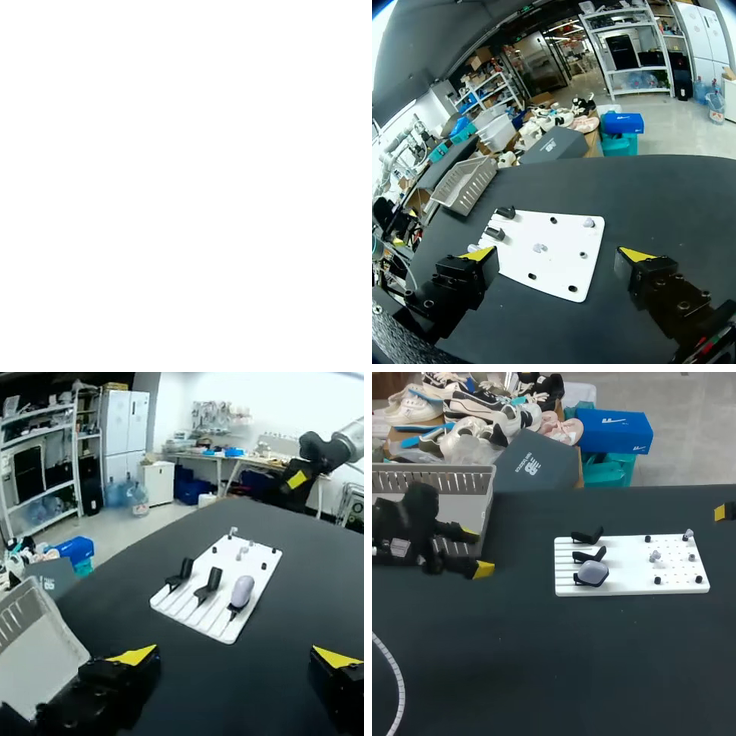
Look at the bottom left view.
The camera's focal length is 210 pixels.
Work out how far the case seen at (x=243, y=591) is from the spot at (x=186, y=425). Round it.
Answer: 400 cm
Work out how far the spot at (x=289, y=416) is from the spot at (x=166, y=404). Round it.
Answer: 211 cm
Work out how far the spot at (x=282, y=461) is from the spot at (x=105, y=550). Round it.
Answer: 243 cm
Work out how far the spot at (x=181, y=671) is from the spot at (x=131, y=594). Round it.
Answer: 18 cm
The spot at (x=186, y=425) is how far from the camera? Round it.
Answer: 346 cm
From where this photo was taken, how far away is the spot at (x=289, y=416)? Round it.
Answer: 236 cm
